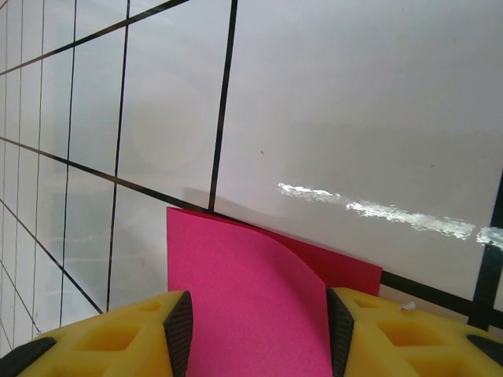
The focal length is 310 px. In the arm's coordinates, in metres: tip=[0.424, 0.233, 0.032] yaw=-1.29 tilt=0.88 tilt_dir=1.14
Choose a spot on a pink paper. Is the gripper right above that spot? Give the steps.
Pink paper: pixel (261, 322)
Going straight down, the gripper lands at: (287, 296)
Gap right in the image: about -0.014 m
Gap up in the image: about -0.012 m
Image right, in the arm's axes = (cos(yaw), sin(yaw)) = (cos(-1.29), sin(-1.29)) = (0.277, -0.961)
Image up, in the arm's axes = (-sin(yaw), cos(yaw)) = (0.961, 0.277)
Move = gap right * image right + gap up * image up = -0.014 * (0.277, -0.961) + (-0.012) * (0.961, 0.277) = (-0.015, 0.010) m
Target = tip + move = (0.424, 0.233) + (-0.015, 0.010) = (0.409, 0.243) m
Distance to move = sqrt((-0.015)^2 + 0.010^2) = 0.018 m
Lined up (within 0.02 m)? 0.018 < 0.02, so yes
